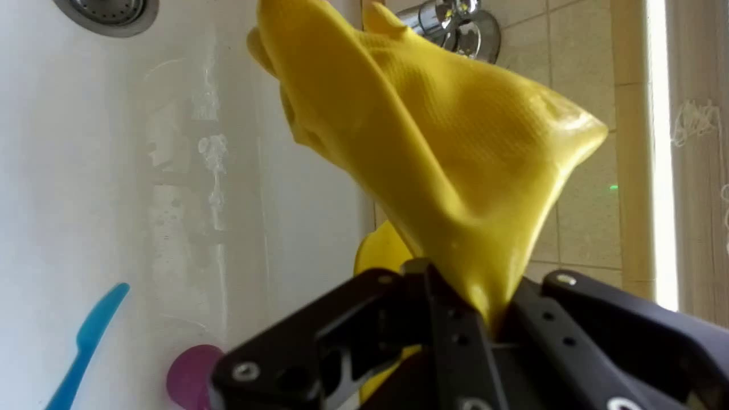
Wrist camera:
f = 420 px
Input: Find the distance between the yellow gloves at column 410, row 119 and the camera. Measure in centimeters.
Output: 11.6 centimetres.
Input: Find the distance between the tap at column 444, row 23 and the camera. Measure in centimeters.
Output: 33.5 centimetres.
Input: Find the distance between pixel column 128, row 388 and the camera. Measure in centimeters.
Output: 48.7 centimetres.
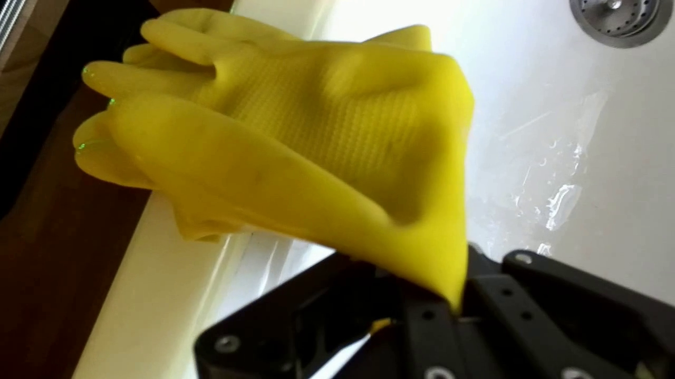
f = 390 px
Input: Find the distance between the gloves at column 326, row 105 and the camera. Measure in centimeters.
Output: 13.8 centimetres.
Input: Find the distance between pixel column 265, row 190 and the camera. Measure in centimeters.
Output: 12.1 centimetres.
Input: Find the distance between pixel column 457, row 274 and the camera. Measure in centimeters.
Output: 10.8 centimetres.
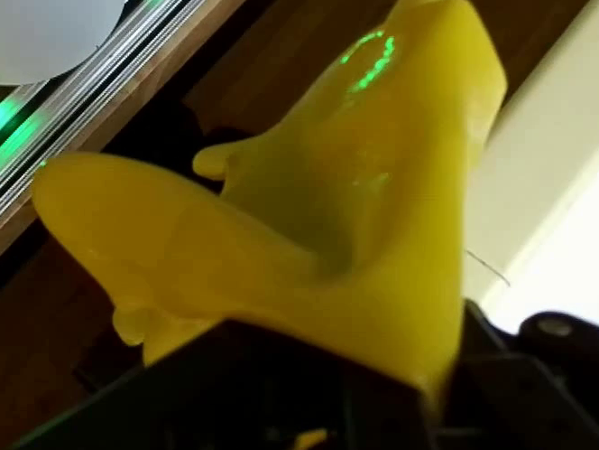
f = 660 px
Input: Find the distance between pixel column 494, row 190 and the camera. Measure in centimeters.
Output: 32.5 centimetres.
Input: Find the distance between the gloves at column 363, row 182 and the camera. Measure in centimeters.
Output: 12.5 centimetres.
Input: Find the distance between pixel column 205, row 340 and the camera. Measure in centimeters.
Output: 11.5 centimetres.
